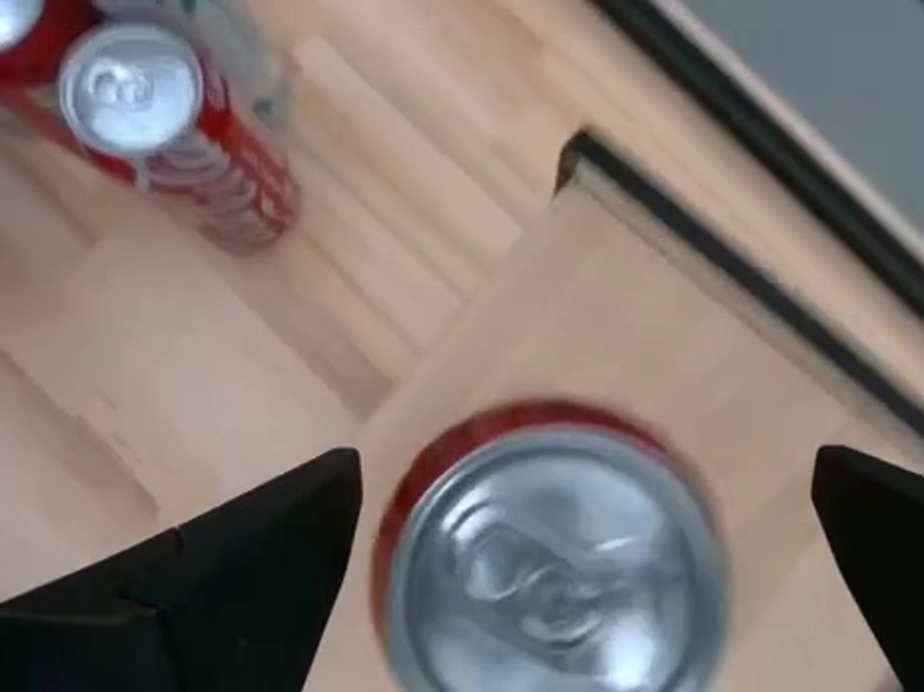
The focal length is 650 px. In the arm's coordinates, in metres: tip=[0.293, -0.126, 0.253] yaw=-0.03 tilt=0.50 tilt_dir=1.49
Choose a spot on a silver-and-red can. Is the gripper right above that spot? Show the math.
Silver-and-red can: at (150, 112)
Spot straight below the gripper: (564, 462)
Gap right in the image ≈ -0.159 m
Gap up in the image ≈ 0.133 m
Image right, in the arm's axes = (cos(yaw), sin(yaw)) = (cos(-0.03), sin(-0.03)) = (1.000, -0.030)
Image up, in the arm's axes = (-sin(yaw), cos(yaw)) = (0.030, 1.000)
Move = gap right * image right + gap up * image up = -0.159 * (1.000, -0.030) + 0.133 * (0.030, 1.000) = (-0.155, 0.138) m
Goal = tip + move = (0.293, -0.126) + (-0.155, 0.138) = (0.138, 0.012) m
Length of the move = sqrt((-0.155)^2 + 0.138^2) = 0.208 m
Lined up (within 0.02 m)? 0.208 >= 0.02, so no
